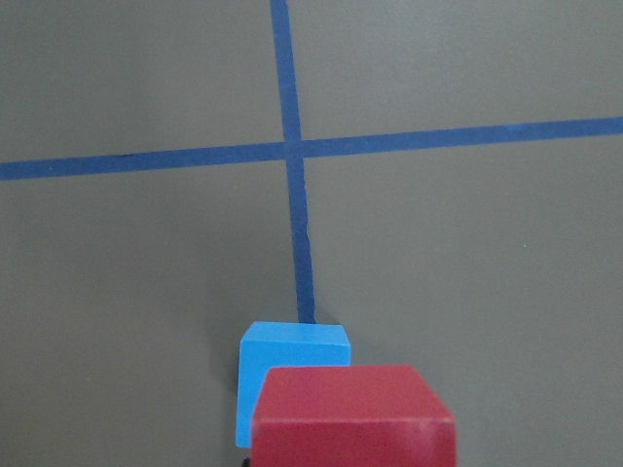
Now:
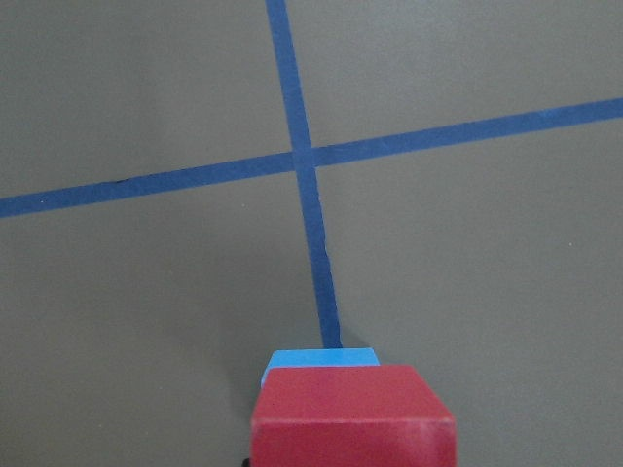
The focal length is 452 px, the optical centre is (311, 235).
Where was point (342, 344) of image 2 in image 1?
[315, 320]
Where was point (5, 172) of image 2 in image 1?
[17, 139]
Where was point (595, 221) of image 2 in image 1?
[547, 226]
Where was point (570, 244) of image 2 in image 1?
[524, 245]
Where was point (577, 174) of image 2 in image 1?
[535, 183]
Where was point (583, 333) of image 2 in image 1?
[529, 324]
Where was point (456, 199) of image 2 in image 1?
[426, 197]
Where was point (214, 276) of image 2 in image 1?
[204, 249]
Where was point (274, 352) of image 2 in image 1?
[253, 323]
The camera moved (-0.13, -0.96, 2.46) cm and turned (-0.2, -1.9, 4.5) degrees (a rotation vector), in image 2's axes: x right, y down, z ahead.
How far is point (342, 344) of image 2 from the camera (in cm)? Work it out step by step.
Match in image 1: (315, 320)
Lens distortion: small
With the camera's turn undone = (315, 320) rotated by (0.2, 1.9, -4.5) degrees = (337, 317)
Disparity in y = 317 - 344 = -27 px
Pixels from centre = 317 - 235 = 82 px
Depth = (focal length * move down - pixels from centre * move ahead) / disparity = (452 * (-0.96) - 82 * 2.46) / (-27) = (-433.92 - 201.72) / (-27) = -635.64 / (-27) = 23.5 cm
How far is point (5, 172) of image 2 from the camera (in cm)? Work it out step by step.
Match in image 1: (17, 139)
Lens distortion: small
With the camera's turn undone = (17, 139) rotated by (0.2, 1.9, -4.5) degrees = (31, 162)
Disparity in x = 31 - 5 = 26 px
Pixels from centre = 31 - 311 = -280 px
Depth = (focal length * move right - pixels from centre * move ahead) / disparity = (452 * (-0.13) - (-280) * 2.46) / 26 = (-58.76 - (-688.8)) / 26 = 630.04 / 26 = 24.2 cm
